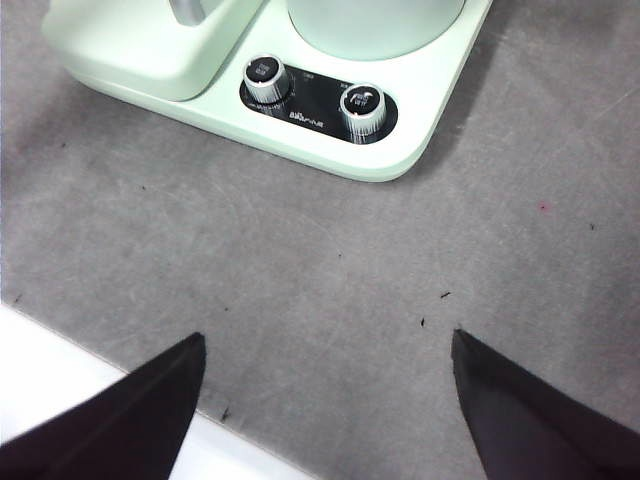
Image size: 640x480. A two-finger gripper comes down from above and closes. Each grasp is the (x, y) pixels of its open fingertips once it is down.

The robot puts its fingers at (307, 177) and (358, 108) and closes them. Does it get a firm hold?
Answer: No

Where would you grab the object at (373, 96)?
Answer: [[328, 118], [401, 108]]

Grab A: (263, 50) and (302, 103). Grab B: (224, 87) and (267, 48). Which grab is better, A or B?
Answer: A

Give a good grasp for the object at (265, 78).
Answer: [[236, 96], [302, 70]]

